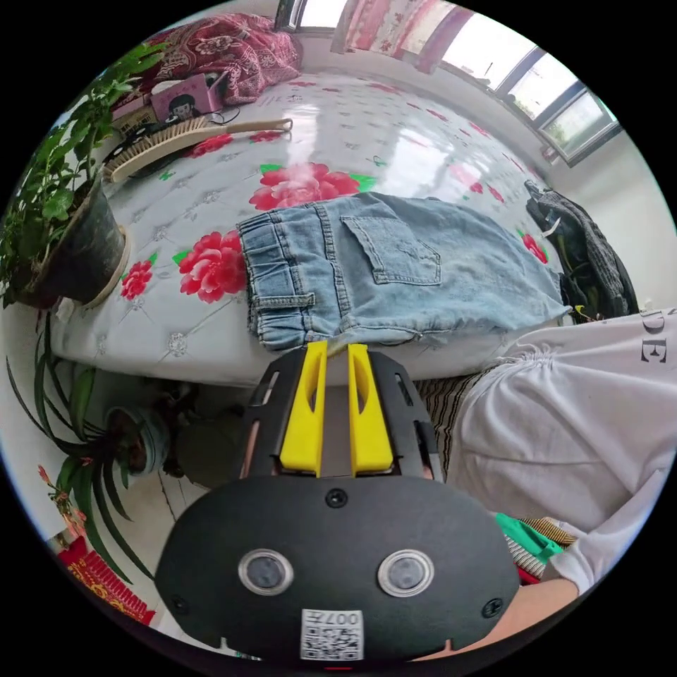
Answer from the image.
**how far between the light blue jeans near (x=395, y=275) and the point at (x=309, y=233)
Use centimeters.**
12.5 cm

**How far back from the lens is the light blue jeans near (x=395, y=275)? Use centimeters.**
25.1 cm

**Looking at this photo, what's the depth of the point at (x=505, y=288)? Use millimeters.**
307 mm

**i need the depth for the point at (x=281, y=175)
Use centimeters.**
27.9 cm

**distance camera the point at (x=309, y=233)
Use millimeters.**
223 mm

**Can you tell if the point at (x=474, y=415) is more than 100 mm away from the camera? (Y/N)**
Y

